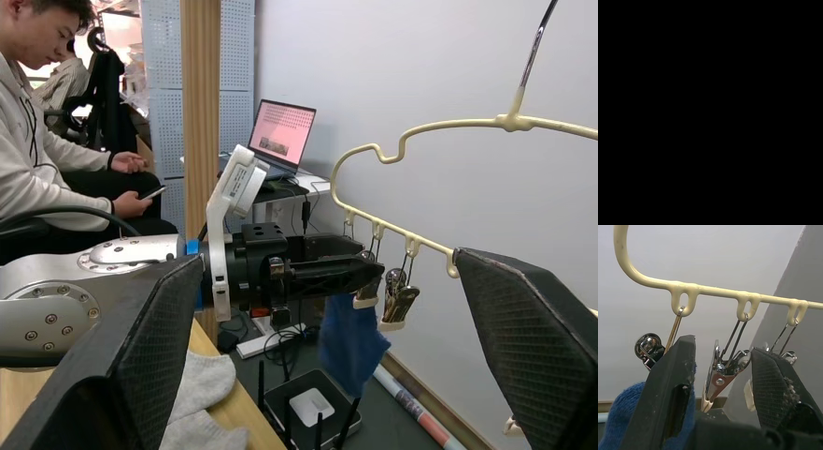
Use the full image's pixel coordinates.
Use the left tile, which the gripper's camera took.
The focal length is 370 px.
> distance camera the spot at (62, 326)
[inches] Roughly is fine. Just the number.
8
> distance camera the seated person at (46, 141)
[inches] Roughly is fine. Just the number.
40
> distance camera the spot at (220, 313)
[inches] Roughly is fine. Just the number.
10
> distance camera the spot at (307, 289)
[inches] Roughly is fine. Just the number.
10
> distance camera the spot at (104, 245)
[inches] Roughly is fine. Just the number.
10
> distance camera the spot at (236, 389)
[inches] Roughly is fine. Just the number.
18
